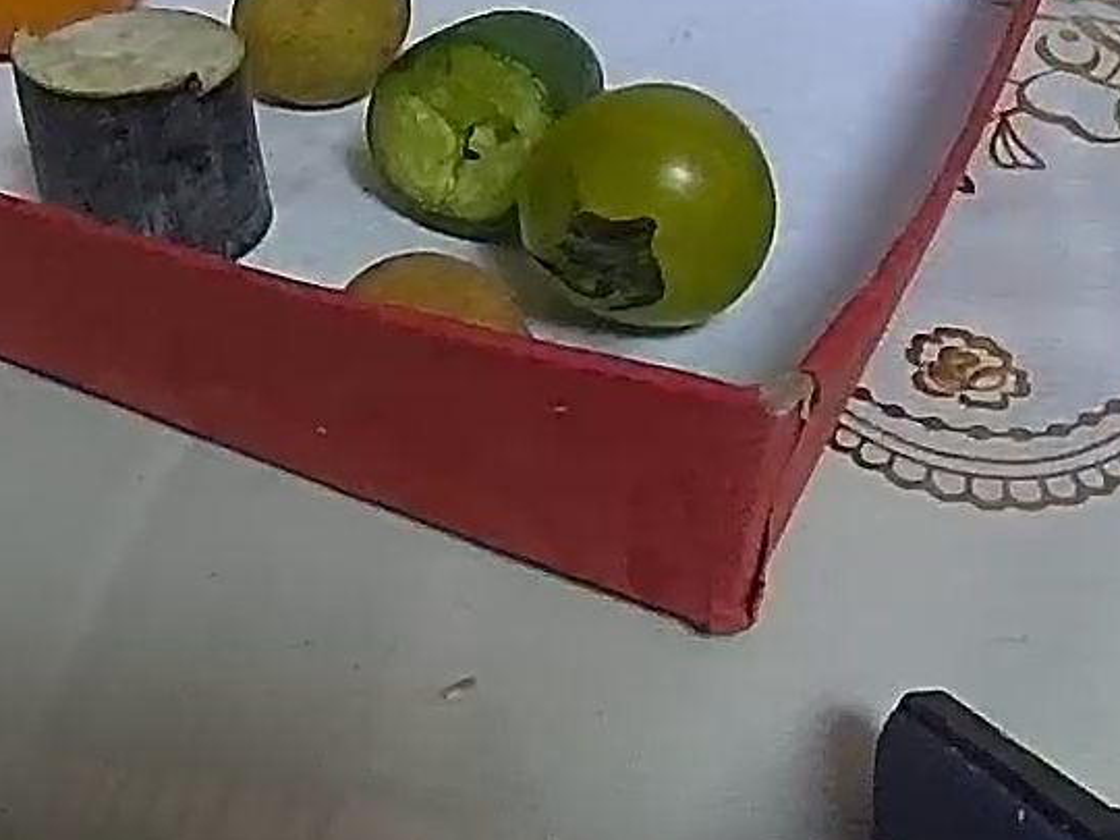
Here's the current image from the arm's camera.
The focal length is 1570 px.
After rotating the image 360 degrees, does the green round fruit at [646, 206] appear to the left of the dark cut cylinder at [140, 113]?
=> no
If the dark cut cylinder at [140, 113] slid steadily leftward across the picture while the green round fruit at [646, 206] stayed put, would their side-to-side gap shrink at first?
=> no
